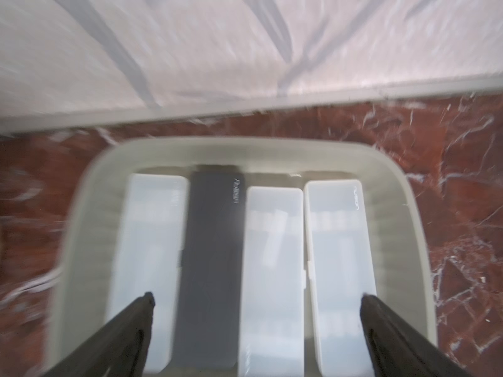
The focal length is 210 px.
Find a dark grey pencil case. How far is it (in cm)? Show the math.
Pixel: (212, 244)
Edges: (180, 263), (241, 268)
Span in the image = √((241 − 180)² + (268 − 263)²) = 61 px
Actual span ≈ 7.0 cm
Depth = focal length × actual span / span in the image = 210 × 7.0 / 61 = 24.1 cm
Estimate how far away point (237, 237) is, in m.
0.243
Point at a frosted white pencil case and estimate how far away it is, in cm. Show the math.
Pixel: (150, 244)
Edges: (112, 268), (179, 276)
Span in the image = √((179 − 112)² + (276 − 268)²) = 67 px
Actual span ≈ 7.6 cm
Depth = focal length × actual span / span in the image = 210 × 7.6 / 67 = 23.8 cm
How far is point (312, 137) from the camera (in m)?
0.300
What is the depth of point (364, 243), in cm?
26.8
